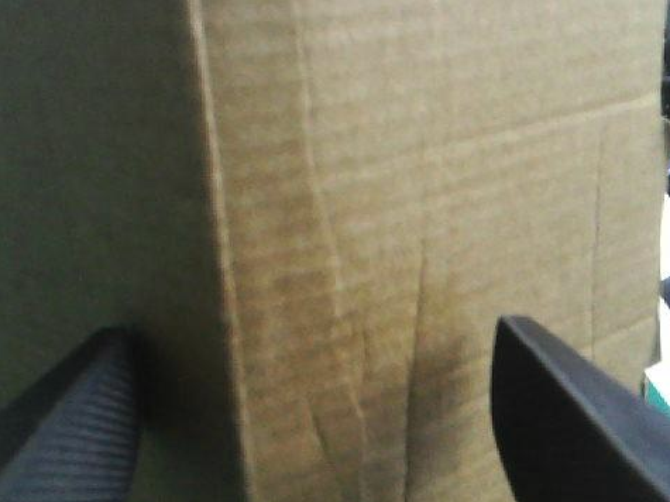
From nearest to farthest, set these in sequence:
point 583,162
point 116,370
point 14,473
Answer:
1. point 14,473
2. point 116,370
3. point 583,162

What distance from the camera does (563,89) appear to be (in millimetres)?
139

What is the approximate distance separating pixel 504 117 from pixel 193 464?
0.272 feet

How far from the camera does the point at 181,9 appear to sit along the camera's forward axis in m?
0.09

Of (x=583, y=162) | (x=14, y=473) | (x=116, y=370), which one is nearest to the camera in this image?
(x=14, y=473)

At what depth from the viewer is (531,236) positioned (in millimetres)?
142

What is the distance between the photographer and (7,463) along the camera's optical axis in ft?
0.26

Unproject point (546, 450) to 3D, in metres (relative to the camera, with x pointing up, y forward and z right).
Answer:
(-0.027, 0.101, 0.029)

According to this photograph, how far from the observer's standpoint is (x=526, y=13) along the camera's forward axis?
0.421ft

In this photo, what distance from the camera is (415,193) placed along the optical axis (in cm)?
12.1

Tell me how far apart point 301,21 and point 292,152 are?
19mm

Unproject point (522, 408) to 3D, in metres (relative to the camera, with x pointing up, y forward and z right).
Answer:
(-0.023, 0.108, 0.028)

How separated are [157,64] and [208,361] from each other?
0.05 m

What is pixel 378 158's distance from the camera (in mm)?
114

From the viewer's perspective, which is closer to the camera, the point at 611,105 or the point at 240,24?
the point at 240,24

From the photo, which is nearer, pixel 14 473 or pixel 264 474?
pixel 14 473

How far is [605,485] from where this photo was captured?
83mm

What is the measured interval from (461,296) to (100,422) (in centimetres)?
6.8

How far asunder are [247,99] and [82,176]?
3.9 centimetres

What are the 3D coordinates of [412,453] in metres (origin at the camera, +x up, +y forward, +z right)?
(-0.037, 0.135, 0.014)

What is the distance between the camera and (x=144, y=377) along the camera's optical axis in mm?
123

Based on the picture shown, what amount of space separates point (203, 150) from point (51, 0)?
0.134ft
